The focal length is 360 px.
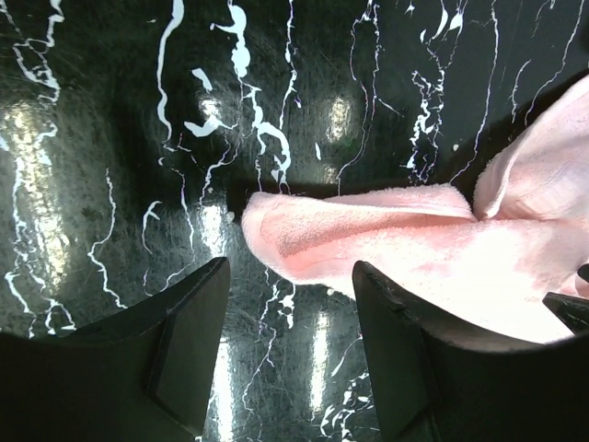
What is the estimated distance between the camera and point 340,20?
0.568 feet

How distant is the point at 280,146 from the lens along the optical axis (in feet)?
0.608

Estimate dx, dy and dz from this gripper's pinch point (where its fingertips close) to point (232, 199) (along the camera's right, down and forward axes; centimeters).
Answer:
(-3.1, -3.2, 3.6)

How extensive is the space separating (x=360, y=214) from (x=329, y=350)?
0.380ft

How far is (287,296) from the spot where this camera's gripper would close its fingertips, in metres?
0.080

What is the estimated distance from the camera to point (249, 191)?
0.187m

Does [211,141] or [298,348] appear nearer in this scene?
[211,141]

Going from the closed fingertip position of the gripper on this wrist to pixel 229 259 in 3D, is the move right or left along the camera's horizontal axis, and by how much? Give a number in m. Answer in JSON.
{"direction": "left", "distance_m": 0.035}

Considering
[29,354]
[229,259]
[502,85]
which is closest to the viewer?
[29,354]

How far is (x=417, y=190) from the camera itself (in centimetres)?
22.1

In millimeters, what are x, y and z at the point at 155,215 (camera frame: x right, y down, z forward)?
(-68, -5, 172)

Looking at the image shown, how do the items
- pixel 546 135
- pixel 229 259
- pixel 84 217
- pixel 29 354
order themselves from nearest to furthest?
pixel 29 354
pixel 84 217
pixel 229 259
pixel 546 135

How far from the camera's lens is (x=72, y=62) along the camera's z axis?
137mm

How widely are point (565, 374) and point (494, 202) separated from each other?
0.221m

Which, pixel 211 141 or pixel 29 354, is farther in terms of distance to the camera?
pixel 211 141

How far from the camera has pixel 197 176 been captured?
0.173 metres

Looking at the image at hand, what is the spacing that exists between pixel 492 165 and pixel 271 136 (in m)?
0.163

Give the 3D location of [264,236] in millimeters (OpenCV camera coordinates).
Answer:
(-16, 6, 182)

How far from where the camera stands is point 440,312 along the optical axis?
92 millimetres

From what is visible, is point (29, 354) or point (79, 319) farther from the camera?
point (79, 319)

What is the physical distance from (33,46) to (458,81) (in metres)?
0.214

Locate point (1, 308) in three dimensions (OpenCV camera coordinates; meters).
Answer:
(-0.132, 0.038, 0.160)

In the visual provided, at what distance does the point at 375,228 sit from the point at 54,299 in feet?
0.554

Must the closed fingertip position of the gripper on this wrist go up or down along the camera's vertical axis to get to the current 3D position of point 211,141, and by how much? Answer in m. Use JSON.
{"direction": "up", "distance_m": 0.059}

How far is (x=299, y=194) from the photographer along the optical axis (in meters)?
0.201

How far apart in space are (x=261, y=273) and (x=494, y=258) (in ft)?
0.527

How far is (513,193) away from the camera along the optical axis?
25.6cm
